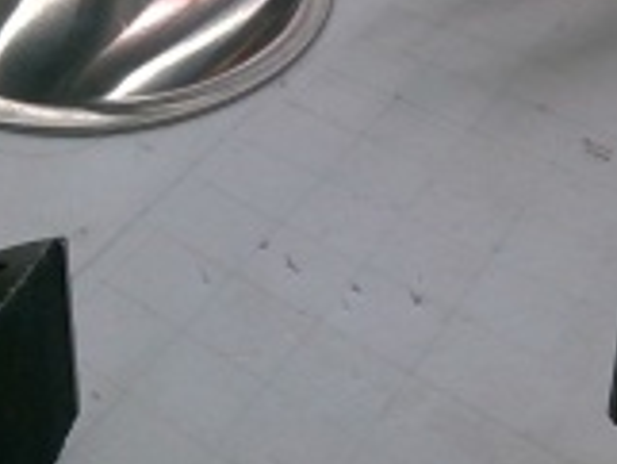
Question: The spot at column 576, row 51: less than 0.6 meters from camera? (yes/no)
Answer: yes

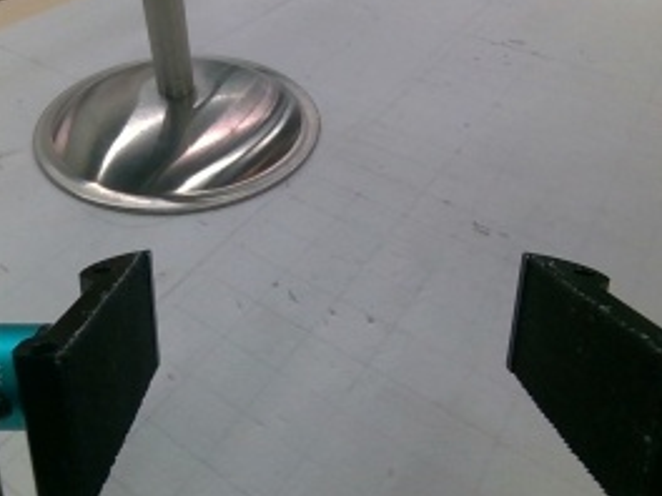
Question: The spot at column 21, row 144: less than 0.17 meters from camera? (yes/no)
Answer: no

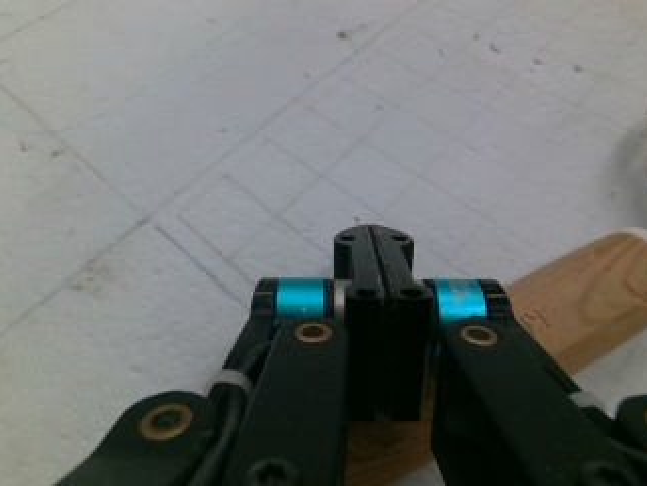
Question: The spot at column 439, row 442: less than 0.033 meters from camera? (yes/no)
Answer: no

